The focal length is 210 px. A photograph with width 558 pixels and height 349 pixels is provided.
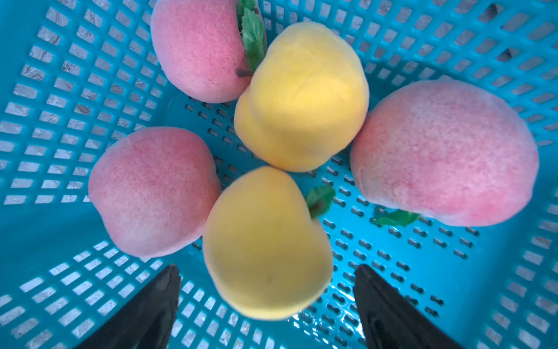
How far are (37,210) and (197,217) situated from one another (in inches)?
4.49

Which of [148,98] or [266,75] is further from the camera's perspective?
[148,98]

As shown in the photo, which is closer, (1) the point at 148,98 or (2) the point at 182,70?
(2) the point at 182,70

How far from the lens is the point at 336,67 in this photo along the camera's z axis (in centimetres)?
9.0

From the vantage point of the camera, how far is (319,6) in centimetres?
12.4

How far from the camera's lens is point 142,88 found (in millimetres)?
157

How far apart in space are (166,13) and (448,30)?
5.92 inches

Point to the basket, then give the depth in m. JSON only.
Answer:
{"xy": [424, 258], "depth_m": 0.163}

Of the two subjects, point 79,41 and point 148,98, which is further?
point 148,98

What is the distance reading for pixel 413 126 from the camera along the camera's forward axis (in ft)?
0.324

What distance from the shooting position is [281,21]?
14.5 cm

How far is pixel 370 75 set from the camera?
0.505 ft

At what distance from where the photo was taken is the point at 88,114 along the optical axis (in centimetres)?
13.5

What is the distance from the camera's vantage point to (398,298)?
0.080 metres

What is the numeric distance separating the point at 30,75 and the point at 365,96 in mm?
182

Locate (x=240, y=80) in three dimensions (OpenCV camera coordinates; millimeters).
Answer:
(-25, -56, 127)

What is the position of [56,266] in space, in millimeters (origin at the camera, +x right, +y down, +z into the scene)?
(-149, 58, 134)

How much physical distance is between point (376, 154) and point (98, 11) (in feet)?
0.591
